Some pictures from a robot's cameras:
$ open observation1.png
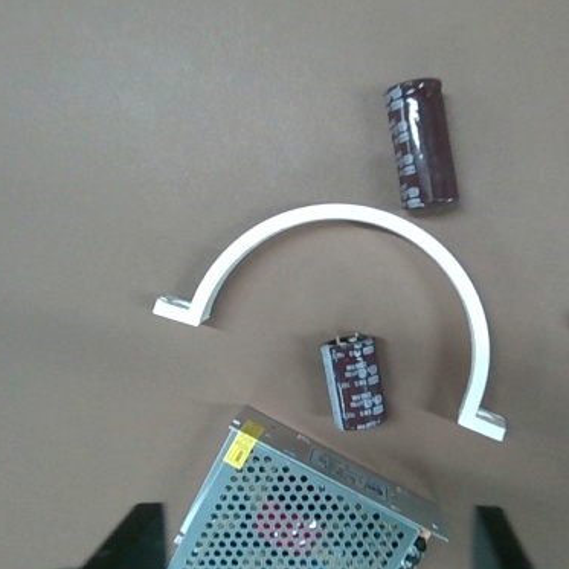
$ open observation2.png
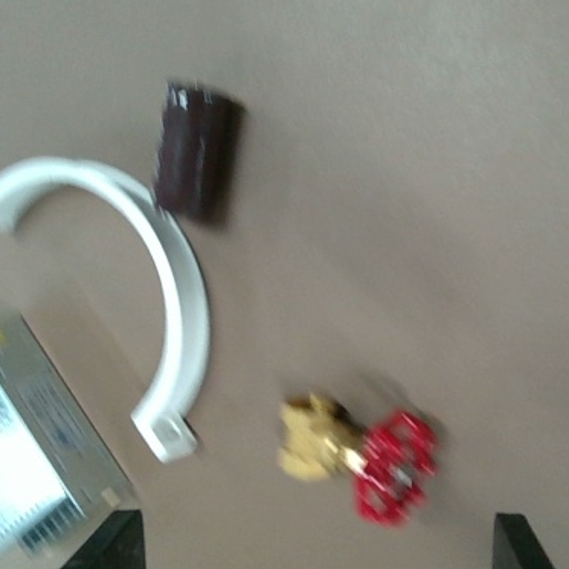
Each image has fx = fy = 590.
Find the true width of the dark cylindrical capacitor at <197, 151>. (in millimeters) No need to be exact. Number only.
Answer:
37
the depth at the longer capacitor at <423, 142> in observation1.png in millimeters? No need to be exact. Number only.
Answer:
292
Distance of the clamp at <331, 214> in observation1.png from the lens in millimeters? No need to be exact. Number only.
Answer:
304
